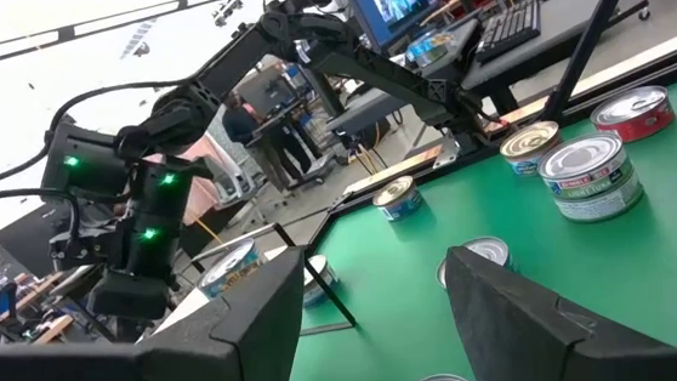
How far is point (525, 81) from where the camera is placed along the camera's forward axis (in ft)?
3.341

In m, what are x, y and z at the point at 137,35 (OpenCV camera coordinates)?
(-2.213, -1.705, 4.328)

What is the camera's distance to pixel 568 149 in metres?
0.445

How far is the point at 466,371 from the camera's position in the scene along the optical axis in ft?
1.189

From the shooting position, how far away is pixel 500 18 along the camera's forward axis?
4.173 feet

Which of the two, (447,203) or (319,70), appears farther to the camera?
(447,203)

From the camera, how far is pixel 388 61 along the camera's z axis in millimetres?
621

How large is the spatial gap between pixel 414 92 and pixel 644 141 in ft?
1.057

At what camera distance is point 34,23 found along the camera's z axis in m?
2.841

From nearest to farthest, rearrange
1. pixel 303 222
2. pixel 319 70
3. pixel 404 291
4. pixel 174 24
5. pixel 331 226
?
pixel 404 291 < pixel 319 70 < pixel 331 226 < pixel 303 222 < pixel 174 24

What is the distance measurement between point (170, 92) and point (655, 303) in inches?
19.14

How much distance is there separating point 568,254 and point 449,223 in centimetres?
20.5

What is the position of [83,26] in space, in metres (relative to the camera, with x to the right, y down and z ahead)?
(-2.017, -1.298, 3.096)

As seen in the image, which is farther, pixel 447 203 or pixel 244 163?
pixel 244 163

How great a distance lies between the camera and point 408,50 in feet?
3.513

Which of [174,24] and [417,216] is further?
[174,24]

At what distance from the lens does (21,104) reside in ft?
12.660

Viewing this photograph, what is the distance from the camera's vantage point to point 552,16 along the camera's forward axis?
102.6cm

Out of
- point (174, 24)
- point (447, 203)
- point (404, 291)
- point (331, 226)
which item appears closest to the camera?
point (404, 291)

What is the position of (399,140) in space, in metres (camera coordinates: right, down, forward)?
(0.602, -0.492, 3.863)

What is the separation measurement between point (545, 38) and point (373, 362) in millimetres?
837

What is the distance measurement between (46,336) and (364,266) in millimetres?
2707

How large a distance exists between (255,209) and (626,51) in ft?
13.259
